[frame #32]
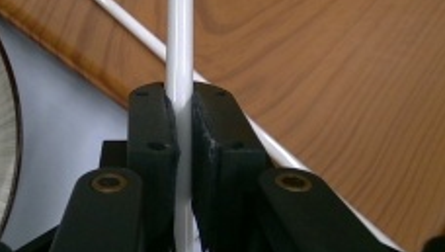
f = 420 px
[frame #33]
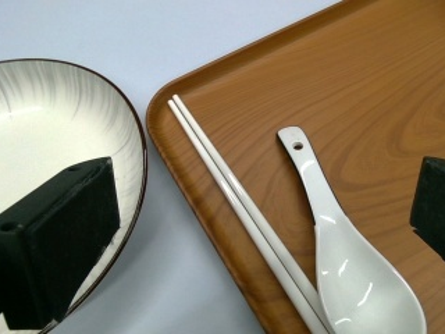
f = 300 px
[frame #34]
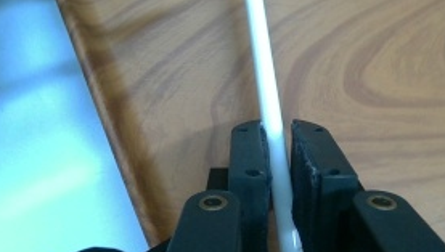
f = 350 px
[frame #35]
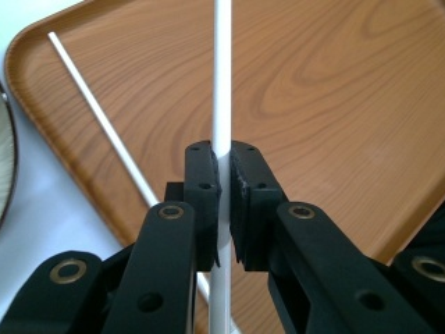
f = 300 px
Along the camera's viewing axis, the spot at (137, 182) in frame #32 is seven centimetres out.
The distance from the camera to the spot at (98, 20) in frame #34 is twelve centimetres.
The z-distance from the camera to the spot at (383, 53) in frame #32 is twenty-one centimetres.
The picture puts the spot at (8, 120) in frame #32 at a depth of fifteen centimetres.
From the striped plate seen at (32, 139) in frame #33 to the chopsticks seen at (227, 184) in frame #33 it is thirteen centimetres.
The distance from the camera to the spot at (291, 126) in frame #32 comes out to twenty centimetres.
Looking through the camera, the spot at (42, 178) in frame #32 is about seventeen centimetres away.
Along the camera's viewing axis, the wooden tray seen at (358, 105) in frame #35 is twenty-five centimetres out.
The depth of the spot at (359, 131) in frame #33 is nineteen centimetres.
